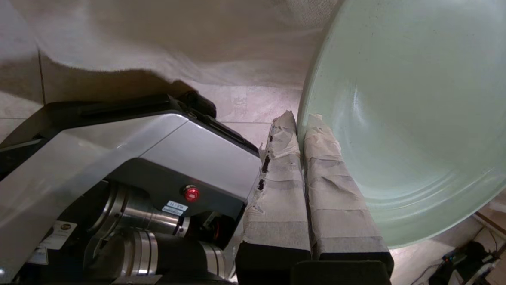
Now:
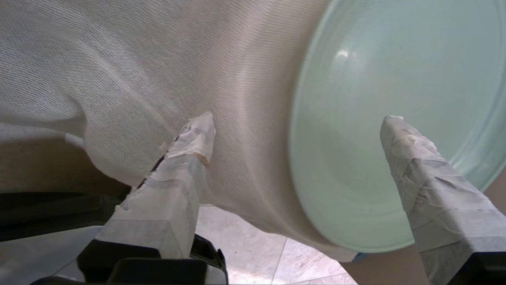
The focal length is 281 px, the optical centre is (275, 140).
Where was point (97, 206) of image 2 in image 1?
[167, 99]
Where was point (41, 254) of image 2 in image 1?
[129, 137]
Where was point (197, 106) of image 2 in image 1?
out of view
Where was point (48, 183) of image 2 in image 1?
[102, 95]
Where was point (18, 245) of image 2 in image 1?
[111, 128]
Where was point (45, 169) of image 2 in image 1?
[99, 82]
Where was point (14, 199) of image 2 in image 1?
[83, 105]
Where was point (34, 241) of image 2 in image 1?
[123, 125]
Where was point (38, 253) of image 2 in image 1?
[127, 136]
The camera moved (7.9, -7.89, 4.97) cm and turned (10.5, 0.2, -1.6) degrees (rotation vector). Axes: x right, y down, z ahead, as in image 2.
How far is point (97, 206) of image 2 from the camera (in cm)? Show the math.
Match in image 1: (167, 99)
Lens distortion: small
Corrected for the turn = (167, 99) rotated by (-10.5, -0.2, 1.6) degrees = (167, 148)
Shift in x = 167 − 97 = 70 px
Pixels from centre = 167 − 275 = -108 px
Depth = (focal length × move right − pixels from centre × move ahead) / shift = (281 × 7.9 − (-108) × 4.97) / 70 = (2219.9 − (-536.76)) / 70 = 2756.66 / 70 = 39.4 cm
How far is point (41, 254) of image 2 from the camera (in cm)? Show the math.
Match in image 1: (129, 137)
Lens distortion: small
Corrected for the turn = (129, 137) rotated by (-10.5, -0.2, 1.6) degrees = (125, 185)
Shift in x = 125 − 41 = 84 px
Pixels from centre = 125 − 275 = -150 px
Depth = (focal length × move right − pixels from centre × move ahead) / shift = (281 × 7.9 − (-150) × 4.97) / 84 = (2219.9 − (-745.5)) / 84 = 2965.4 / 84 = 35.3 cm
